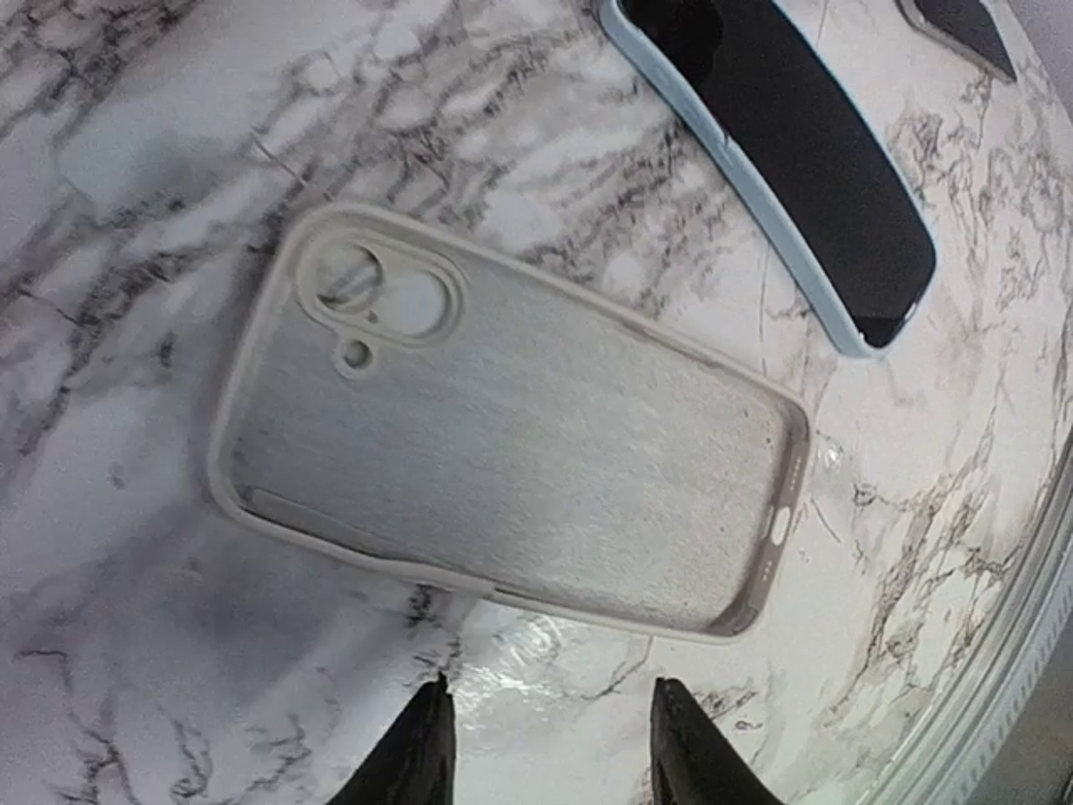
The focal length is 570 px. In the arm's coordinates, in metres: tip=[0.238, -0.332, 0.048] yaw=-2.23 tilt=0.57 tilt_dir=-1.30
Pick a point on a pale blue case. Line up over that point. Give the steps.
Pale blue case: pixel (654, 66)
Where the gripper would land: (490, 630)
Offset right in the image: about 0.051 m
Offset up in the image: about 0.158 m
Image right, in the arm's axes = (cos(yaw), sin(yaw)) = (cos(-2.23), sin(-2.23)) = (-0.612, -0.790)
Image up, in the arm's axes = (-sin(yaw), cos(yaw)) = (0.790, -0.612)
Move = offset right * image right + offset up * image up = 0.051 * (-0.612, -0.790) + 0.158 * (0.790, -0.612) = (0.094, -0.137) m
Goal = tip + move = (0.238, -0.332) + (0.094, -0.137) = (0.332, -0.469) m
Distance to move = sqrt(0.094^2 + (-0.137)^2) = 0.166 m
Lined up to begin with (within 0.02 m)? 0.166 >= 0.02, so no
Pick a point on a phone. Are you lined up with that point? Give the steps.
Phone: pixel (777, 121)
Where the gripper would land: (490, 630)
Offset right in the image: about 0.092 m
Offset up in the image: about 0.146 m
Image right, in the arm's axes = (cos(yaw), sin(yaw)) = (cos(-2.23), sin(-2.23)) = (-0.612, -0.790)
Image up, in the arm's axes = (-sin(yaw), cos(yaw)) = (0.790, -0.612)
Move = offset right * image right + offset up * image up = 0.092 * (-0.612, -0.790) + 0.146 * (0.790, -0.612) = (0.059, -0.162) m
Goal = tip + move = (0.238, -0.332) + (0.059, -0.162) = (0.297, -0.494) m
Distance to move = sqrt(0.059^2 + (-0.162)^2) = 0.172 m
Lined up (within 0.02 m)? 0.172 >= 0.02, so no
